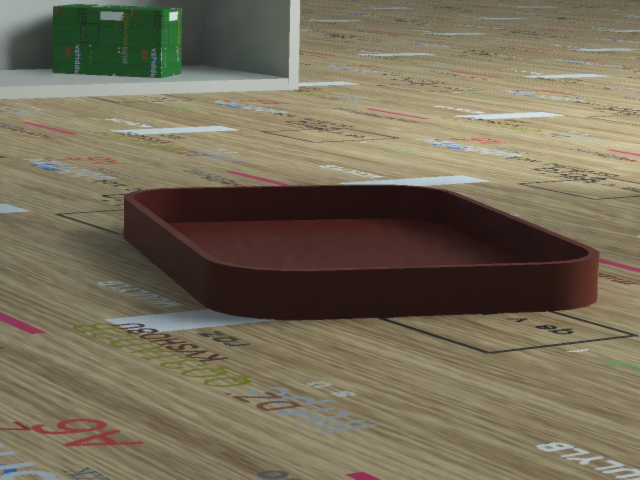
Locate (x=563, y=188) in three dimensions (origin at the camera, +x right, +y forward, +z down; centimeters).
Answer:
(17.9, 149.9, -3.8)

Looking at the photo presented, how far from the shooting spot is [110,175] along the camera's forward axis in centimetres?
151.4

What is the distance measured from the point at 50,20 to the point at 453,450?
1.616 meters

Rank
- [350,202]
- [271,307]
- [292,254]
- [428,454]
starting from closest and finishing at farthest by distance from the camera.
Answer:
[428,454] → [271,307] → [292,254] → [350,202]

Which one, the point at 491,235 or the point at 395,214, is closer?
the point at 491,235

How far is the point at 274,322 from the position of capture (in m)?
0.991

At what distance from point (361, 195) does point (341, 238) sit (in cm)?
8.4

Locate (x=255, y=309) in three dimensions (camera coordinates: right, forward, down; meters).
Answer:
(-0.032, 0.999, 0.034)

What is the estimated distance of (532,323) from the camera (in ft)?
3.291

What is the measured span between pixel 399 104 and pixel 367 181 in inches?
24.22

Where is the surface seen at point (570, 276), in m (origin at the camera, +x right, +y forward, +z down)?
(0.127, 1.036, 0.019)

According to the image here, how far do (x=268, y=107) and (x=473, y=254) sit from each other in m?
0.896

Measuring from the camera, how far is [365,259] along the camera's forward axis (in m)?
1.158

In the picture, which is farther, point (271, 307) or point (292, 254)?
point (292, 254)

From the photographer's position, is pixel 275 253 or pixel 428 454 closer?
pixel 428 454

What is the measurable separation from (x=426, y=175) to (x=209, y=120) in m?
0.413

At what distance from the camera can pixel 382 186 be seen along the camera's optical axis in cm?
130.9

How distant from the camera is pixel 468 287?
101.9cm

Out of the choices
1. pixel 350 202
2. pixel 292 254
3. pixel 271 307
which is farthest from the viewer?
pixel 350 202

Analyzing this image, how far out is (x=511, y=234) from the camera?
1181 millimetres

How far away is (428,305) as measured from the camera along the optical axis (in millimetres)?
1015

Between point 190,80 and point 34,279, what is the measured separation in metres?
1.129

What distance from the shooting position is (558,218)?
1.351 meters
